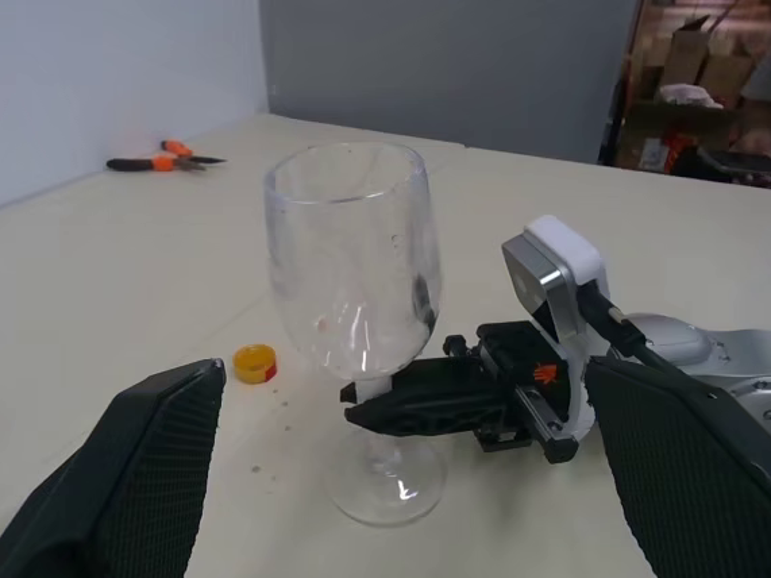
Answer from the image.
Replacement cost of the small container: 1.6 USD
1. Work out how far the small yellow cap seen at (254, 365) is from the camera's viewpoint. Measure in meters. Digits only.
0.360
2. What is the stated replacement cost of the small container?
1.6 USD
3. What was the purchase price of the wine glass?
The price of the wine glass cannot be determined from the photo.
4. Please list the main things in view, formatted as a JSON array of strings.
["wine glass", "robot arm with black gripper", "small yellow and red container", "pliers with orange and black handles", "table", "cardboard boxes"]
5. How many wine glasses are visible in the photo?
There is one wine glass visible.
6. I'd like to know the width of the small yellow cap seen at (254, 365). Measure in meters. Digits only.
0.029
